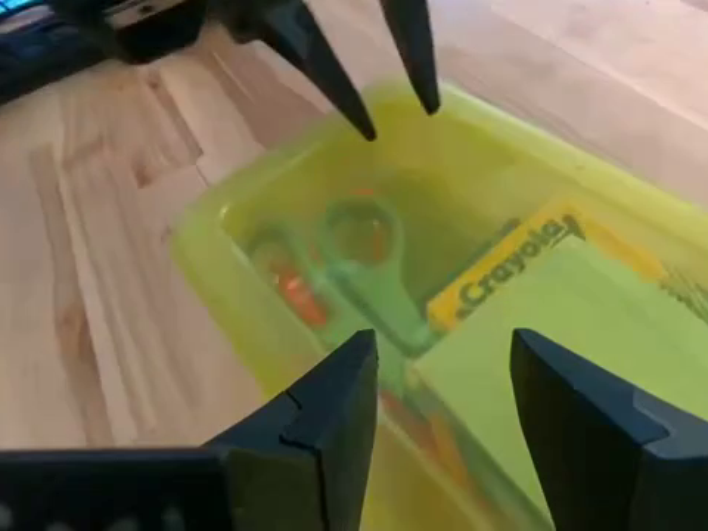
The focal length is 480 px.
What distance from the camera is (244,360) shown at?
21.5cm

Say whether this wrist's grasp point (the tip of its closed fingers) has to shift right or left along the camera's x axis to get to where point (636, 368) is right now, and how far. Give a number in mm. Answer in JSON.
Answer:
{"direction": "right", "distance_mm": 69}

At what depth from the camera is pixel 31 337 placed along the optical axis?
25.4 centimetres

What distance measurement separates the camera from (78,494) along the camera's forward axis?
0.123ft

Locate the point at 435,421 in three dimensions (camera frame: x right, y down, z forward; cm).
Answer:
(2.9, 5.4, 16.4)

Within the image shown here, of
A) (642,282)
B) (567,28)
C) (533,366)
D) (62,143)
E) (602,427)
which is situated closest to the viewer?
(602,427)

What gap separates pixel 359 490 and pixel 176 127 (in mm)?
314

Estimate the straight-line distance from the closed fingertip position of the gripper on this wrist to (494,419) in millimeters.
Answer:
63

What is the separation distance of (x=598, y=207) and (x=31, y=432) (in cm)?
26.7

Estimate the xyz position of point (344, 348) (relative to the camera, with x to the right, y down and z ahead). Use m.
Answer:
(-0.002, 0.016, 0.094)

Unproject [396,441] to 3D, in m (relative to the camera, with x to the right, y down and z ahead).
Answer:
(0.015, 0.061, 0.165)

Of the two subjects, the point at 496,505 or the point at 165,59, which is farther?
the point at 165,59

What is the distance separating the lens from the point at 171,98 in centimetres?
36.6

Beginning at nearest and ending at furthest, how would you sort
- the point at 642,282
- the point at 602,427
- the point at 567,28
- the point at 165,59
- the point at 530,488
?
1. the point at 602,427
2. the point at 530,488
3. the point at 642,282
4. the point at 567,28
5. the point at 165,59

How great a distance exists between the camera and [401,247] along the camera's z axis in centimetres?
22.3

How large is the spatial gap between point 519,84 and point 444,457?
0.23 metres

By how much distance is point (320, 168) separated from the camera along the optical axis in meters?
0.26

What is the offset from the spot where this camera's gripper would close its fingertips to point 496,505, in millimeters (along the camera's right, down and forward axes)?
(21, 55, 34)

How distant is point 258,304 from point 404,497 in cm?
10.6

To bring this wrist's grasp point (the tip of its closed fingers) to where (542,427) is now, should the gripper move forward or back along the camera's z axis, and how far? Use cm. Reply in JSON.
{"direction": "back", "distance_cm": 2.4}

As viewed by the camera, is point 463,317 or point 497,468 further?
point 463,317

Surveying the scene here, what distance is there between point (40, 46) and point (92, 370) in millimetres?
316

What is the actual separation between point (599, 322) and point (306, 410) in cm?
13.1

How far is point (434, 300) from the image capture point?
200 millimetres

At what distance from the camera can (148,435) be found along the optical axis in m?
0.20

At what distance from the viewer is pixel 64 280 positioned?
0.27 metres

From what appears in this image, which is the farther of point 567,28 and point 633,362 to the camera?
point 567,28
